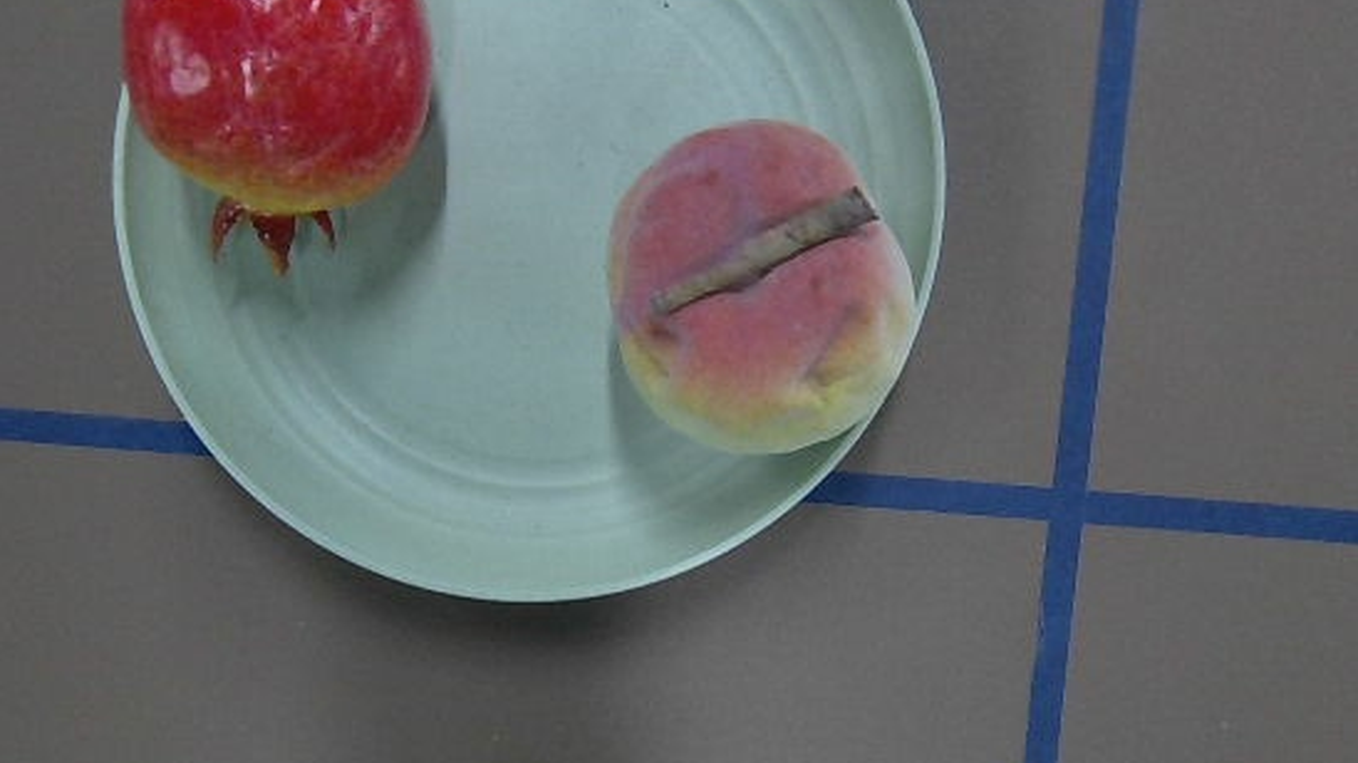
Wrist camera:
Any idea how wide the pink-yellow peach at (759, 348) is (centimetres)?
Approximately 7.1 centimetres.
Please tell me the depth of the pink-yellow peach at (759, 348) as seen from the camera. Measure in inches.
Approximately 10.6 inches.
